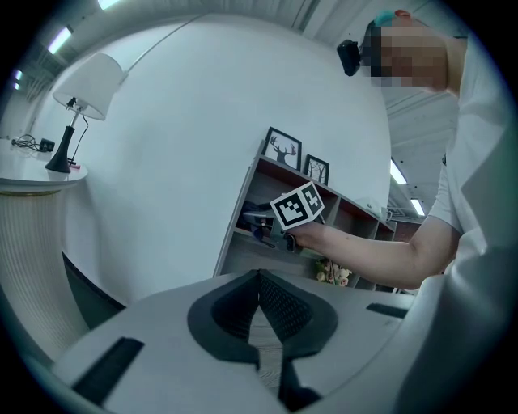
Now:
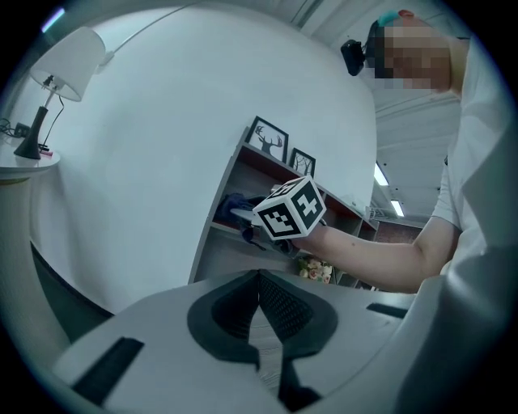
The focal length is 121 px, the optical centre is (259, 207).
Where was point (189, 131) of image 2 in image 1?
[209, 145]
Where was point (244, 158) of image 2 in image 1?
[261, 169]
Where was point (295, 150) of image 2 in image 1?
[308, 157]
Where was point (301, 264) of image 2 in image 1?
[318, 267]
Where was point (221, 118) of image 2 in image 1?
[237, 131]
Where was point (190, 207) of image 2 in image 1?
[213, 214]
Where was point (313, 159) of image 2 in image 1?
[327, 164]
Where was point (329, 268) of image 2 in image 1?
[346, 270]
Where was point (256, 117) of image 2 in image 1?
[270, 128]
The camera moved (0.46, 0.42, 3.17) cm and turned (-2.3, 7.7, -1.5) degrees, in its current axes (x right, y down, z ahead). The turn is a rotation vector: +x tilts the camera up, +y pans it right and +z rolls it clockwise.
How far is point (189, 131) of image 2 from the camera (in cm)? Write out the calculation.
Match in image 1: (209, 145)
Lens distortion: too large to triangulate
Depth ≈ 35.6 cm
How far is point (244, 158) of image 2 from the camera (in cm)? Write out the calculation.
Match in image 1: (261, 169)
Lens distortion: small
Without the rotation = (261, 169) rotated by (2.3, -7.7, 1.5) degrees = (246, 163)
Shift in y = 163 - 158 = 5 px, too small to triangulate
Depth ≈ 37.5 cm
